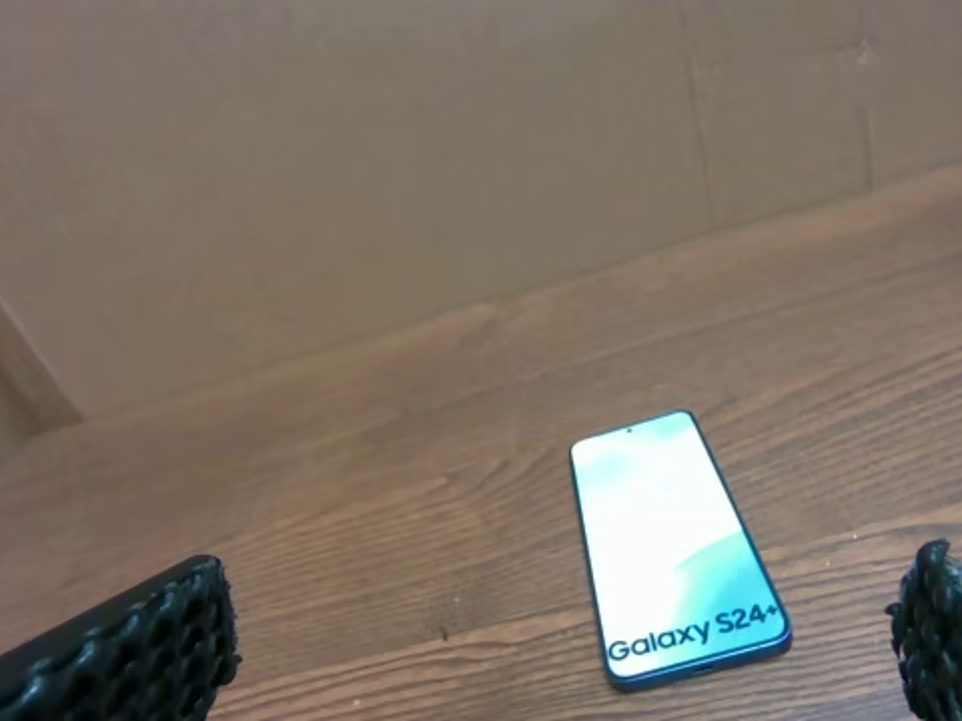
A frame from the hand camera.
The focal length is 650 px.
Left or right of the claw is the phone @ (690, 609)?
Right.
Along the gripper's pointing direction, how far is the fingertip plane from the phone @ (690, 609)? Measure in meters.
Approximately 0.126 meters.
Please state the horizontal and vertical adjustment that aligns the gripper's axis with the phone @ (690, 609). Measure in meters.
0.060 meters to the right; 0.138 meters down.
